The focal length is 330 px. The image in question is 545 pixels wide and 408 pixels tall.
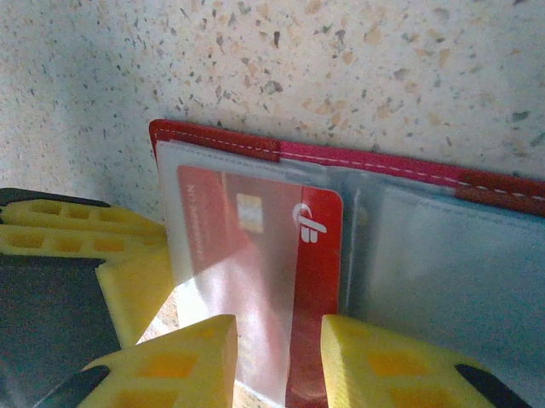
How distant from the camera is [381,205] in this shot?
7.7 centimetres

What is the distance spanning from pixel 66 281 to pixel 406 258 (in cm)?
9.1

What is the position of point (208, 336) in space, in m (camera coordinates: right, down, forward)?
(-0.015, 0.030, 0.077)

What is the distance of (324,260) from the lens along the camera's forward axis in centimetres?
8.7

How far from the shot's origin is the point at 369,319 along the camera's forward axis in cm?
8.8

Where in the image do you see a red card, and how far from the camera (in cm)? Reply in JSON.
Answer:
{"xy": [255, 246], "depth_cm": 10.0}

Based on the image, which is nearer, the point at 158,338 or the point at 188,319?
the point at 158,338

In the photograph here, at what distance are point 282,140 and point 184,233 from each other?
2.04 inches

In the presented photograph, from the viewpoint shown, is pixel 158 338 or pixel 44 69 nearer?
pixel 158 338

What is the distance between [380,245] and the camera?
0.079m

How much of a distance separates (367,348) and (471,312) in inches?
0.97

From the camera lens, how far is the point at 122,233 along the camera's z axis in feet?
0.421

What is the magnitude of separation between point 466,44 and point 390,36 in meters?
0.015

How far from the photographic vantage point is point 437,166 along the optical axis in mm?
70

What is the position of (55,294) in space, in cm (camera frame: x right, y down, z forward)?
(-6.1, 2.5, 9.3)

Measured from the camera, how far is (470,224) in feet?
0.221

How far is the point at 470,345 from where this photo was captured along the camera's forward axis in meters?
0.075

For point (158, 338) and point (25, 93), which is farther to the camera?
point (25, 93)
